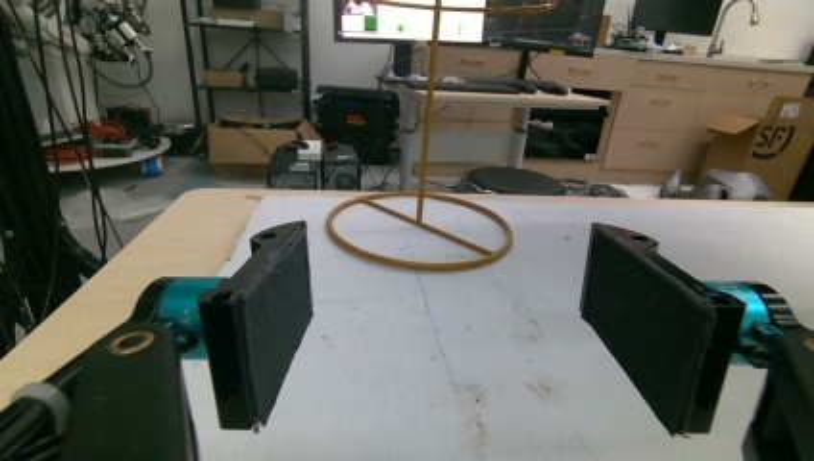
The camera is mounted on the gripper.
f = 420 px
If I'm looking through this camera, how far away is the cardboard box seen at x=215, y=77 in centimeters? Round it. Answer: 274
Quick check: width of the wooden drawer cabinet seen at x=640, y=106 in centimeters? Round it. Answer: 26
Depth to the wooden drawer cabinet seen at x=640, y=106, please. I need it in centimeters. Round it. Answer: 274
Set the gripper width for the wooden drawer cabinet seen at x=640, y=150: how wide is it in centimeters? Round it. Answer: 27
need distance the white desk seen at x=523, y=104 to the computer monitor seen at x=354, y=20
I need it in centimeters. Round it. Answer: 71
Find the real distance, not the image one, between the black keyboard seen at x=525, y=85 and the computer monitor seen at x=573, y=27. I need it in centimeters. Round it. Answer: 37
